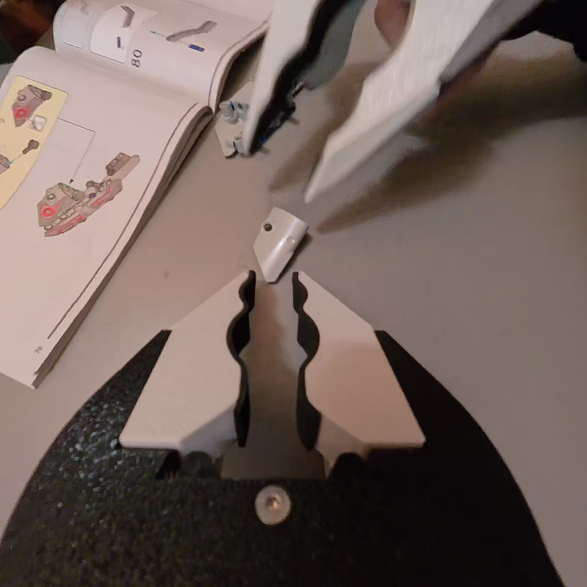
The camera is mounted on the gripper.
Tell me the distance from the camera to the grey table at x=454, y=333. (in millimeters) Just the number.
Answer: 163
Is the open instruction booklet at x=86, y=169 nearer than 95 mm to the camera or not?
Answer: No.
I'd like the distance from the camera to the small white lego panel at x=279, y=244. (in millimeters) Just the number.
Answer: 160
